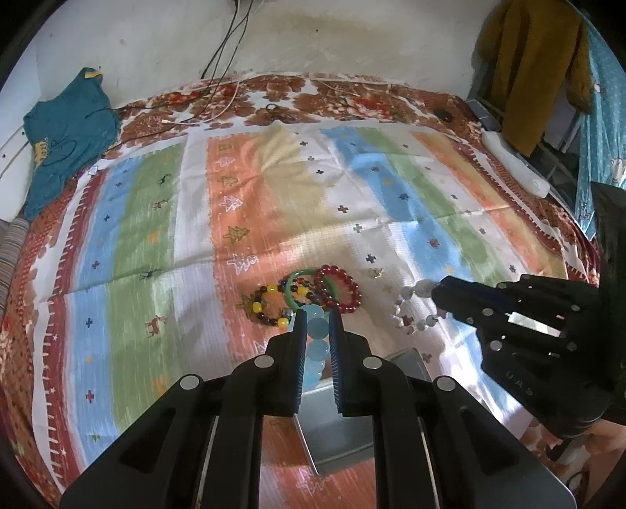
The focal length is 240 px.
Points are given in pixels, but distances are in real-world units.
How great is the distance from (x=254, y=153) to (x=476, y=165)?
765mm

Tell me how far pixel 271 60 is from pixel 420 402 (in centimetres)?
104.6

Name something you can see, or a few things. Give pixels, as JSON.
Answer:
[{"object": "pale blue translucent bead bracelet", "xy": [316, 345]}]

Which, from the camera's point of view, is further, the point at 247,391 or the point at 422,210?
the point at 422,210

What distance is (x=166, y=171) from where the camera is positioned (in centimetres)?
43.4

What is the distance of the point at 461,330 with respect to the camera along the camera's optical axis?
1.034 feet

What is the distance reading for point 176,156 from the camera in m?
0.466

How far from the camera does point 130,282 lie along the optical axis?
28.0 cm

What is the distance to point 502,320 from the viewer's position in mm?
107

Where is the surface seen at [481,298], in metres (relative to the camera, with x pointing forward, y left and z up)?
(0.130, -0.108, -0.026)

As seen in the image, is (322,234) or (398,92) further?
(398,92)

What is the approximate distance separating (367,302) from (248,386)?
0.285 meters

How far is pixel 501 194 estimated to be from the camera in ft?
2.011

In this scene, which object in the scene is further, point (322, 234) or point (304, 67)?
point (304, 67)

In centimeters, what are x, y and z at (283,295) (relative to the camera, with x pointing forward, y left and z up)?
(32.2, 4.6, -5.1)

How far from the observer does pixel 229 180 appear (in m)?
0.437

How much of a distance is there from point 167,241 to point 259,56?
0.811 m

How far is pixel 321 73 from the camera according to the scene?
782mm
